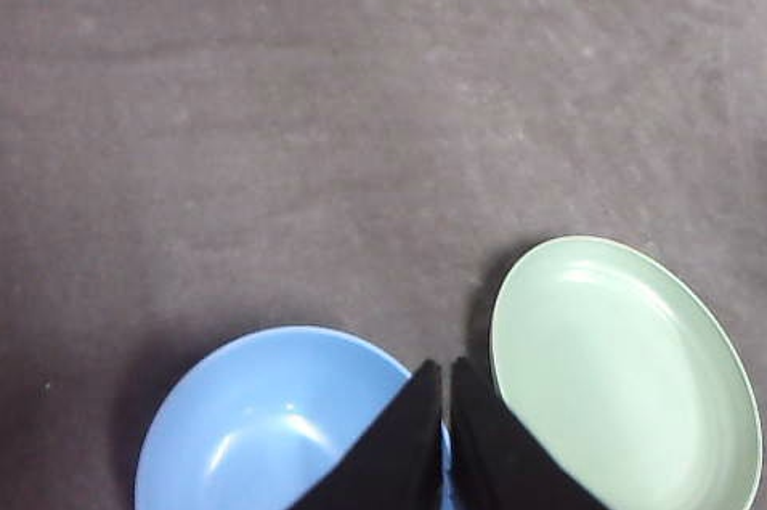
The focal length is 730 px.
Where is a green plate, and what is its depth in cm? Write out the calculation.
Pixel: (615, 364)
Opposite edges: (515, 266), (749, 501)
Size in pixels = √((749 - 515)² + (501 - 266)²) = 332 px
Actual size ≈ 19.7 cm
Depth = focal length · actual size / size in pixels = 730 · 19.7 / 332 = 43.3 cm
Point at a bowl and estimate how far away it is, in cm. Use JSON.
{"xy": [265, 414], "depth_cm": 35.5}
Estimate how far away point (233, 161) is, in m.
0.437
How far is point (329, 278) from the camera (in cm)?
42.3
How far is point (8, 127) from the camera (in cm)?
38.6
